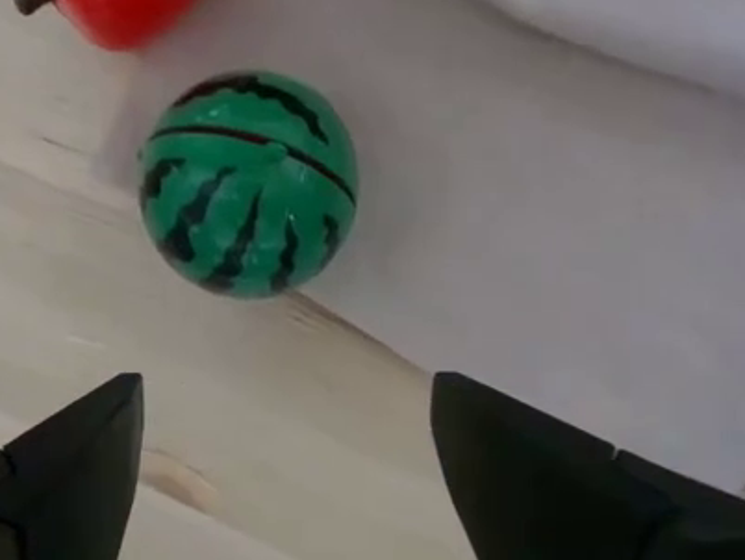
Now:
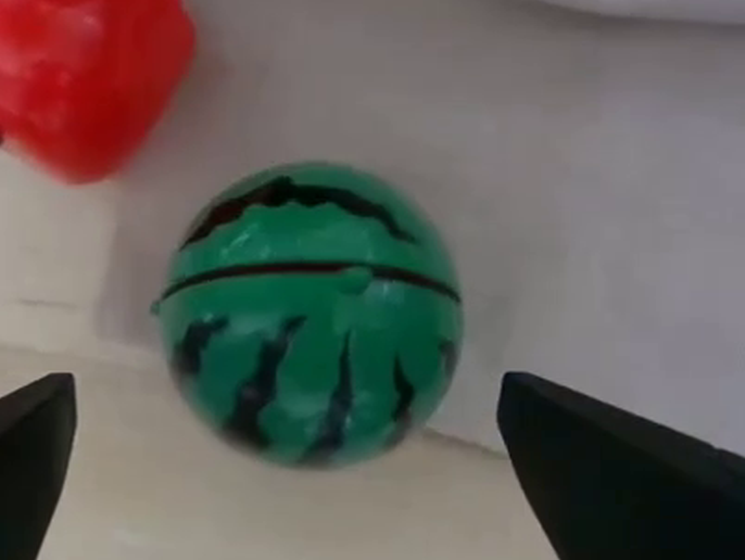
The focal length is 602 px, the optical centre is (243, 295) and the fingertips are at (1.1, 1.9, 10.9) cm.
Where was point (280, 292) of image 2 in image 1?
[225, 150]
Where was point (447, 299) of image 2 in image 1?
[338, 188]
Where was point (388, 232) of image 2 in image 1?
[308, 129]
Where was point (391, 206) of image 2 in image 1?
[319, 114]
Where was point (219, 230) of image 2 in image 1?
[197, 100]
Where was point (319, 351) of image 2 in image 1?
[239, 197]
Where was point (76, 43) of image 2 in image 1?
out of view
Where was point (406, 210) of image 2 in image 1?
[328, 119]
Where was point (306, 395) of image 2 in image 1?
[223, 227]
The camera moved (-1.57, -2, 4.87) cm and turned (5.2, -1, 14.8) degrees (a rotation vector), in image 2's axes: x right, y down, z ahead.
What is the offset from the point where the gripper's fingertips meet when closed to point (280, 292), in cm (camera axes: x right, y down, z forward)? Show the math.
Same point in image 1: (225, 150)
Lens distortion: small
With the camera's turn undone = (225, 150) rotated by (-5.2, 1, -14.8) degrees = (207, 214)
Shift in y = 214 - 292 = -78 px
Pixels from centre = 214 - 295 = -81 px
Depth = (focal length × move down - pixels from centre × move ahead) / shift = (602 × (-2) - (-81) × 4.87) / (-78) = (-1204 - (-394.47)) / (-78) = -809.53 / (-78) = 10.4 cm
Right of the camera = (x - centre x) × depth / focal length = (280 - 243) × 10.4 / 602 = 0.6 cm
Down from the camera = (y - centre y) × depth / focal length = (292 - 295) × 10.4 / 602 = -0.1 cm
From the fingertips = (right, down, depth) - fingertips = (0.6, -0.1, 10.4) - (1.1, 1.9, 10.9) = (-0.5, -2.0, -0.5) cm
Is that point where the fingertips would close? no
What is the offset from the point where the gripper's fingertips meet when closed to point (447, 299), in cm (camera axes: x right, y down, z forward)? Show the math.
Same point in image 1: (338, 188)
Lens distortion: small
With the camera's turn undone = (338, 188) rotated by (-5.2, 1, -14.8) degrees = (324, 221)
Shift in x = 324 - 447 = -123 px
Pixels from centre = 324 - 243 = 81 px
Depth = (focal length × move right - pixels from centre × move ahead) / shift = (602 × (-1.57) - 81 × 4.87) / (-123) = (-945.14 - 394.47) / (-123) = -1339.61 / (-123) = 10.9 cm
Right of the camera = (x - centre x) × depth / focal length = (447 - 243) × 10.9 / 602 = 3.7 cm
Down from the camera = (y - centre y) × depth / focal length = (299 - 295) × 10.9 / 602 = 0.1 cm
From the fingertips = (right, down, depth) - fingertips = (3.7, 0.1, 10.9) - (1.1, 1.9, 10.9) = (2.6, -1.8, 0.0) cm
Is that point where the fingertips would close? maybe
